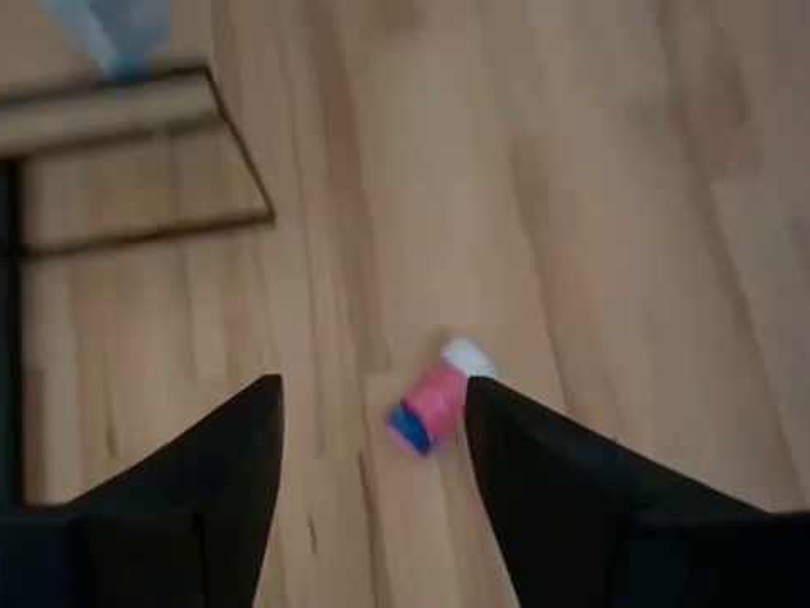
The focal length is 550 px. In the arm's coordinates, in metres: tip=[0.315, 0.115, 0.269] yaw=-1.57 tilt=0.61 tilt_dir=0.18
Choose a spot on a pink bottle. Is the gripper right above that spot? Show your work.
Pink bottle: at (424, 414)
Going straight down, the gripper lands at: (402, 436)
Error right in the picture ≈ 0.014 m
Error up in the picture ≈ 0.013 m
Picture right, in the arm's axes = (cos(yaw), sin(yaw)) = (cos(-1.57), sin(-1.57)) = (0.001, -1.000)
Picture up, in the arm's axes = (-sin(yaw), cos(yaw)) = (1.000, 0.001)
Move = error right · picture right + error up · picture up = 0.014 · (0.001, -1.000) + 0.013 · (1.000, 0.001) = (0.013, -0.014) m
Goal = tip + move = (0.315, 0.115) + (0.013, -0.014) = (0.328, 0.101) m
Distance to move = √(0.013² + (-0.014)²) = 0.019 m
Lined up (within 0.02 m)? 0.019 < 0.02, so yes
